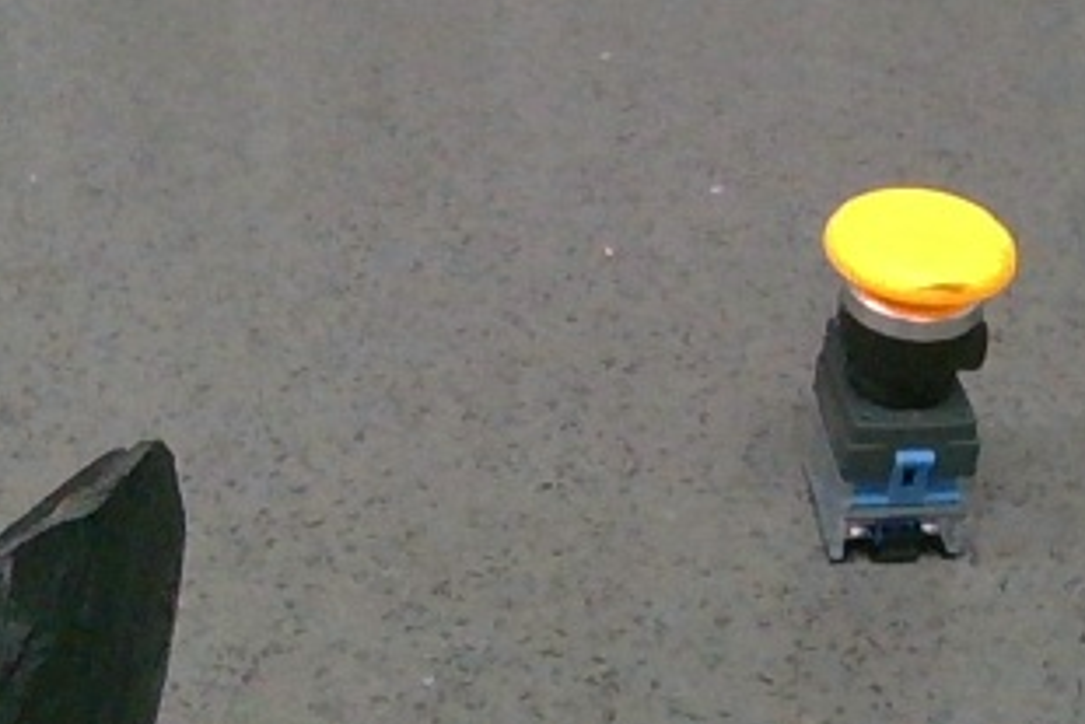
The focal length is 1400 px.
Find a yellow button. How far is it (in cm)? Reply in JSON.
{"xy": [922, 250], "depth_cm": 28.1}
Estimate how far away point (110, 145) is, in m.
0.462
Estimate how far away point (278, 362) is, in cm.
36.3
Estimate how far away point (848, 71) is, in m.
0.523
